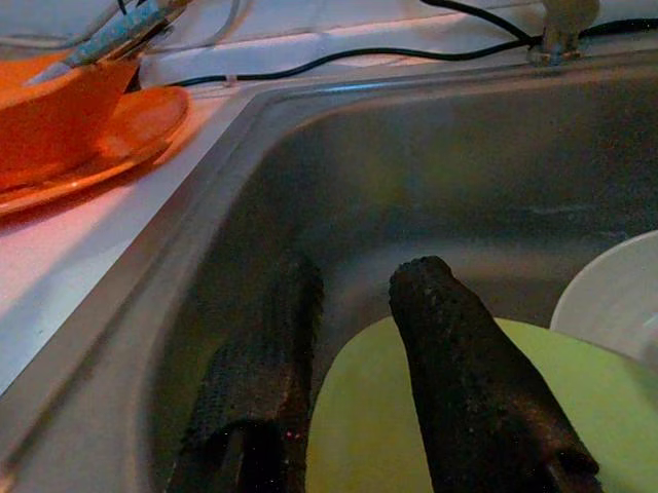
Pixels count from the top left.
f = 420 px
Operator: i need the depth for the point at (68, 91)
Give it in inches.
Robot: Depth: 7.9 inches.
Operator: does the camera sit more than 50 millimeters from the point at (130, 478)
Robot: yes
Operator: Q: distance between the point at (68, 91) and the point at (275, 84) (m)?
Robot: That's roughly 0.224 meters.
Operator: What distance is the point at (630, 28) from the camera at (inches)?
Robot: It's about 14.5 inches away.
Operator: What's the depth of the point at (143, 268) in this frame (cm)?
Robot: Around 17.4 centimeters.
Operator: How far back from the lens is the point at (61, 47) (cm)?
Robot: 41.6 centimeters.
